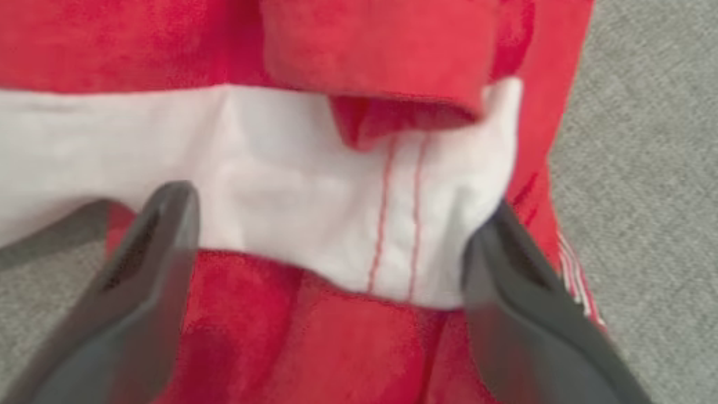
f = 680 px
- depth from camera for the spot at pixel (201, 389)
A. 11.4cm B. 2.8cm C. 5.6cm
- A
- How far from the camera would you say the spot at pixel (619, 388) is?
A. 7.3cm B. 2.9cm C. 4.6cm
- A
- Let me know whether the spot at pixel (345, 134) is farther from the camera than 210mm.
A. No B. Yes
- A
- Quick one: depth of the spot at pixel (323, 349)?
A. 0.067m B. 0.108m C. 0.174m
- B
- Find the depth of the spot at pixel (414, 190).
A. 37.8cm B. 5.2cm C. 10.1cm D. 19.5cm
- C
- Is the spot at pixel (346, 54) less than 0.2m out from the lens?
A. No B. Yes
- B
